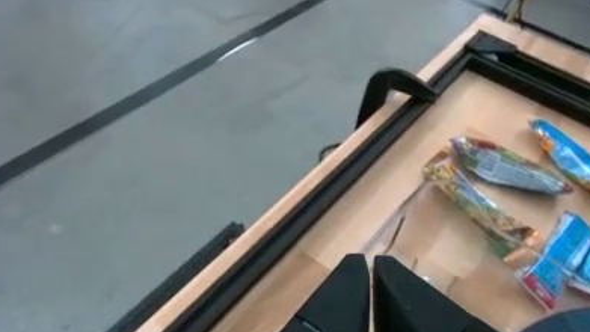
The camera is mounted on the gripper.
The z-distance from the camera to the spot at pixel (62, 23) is 220 cm.
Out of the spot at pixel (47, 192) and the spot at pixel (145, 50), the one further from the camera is the spot at pixel (145, 50).
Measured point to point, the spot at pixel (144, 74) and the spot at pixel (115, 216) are 73 cm apart.
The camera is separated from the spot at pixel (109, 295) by 129 cm.
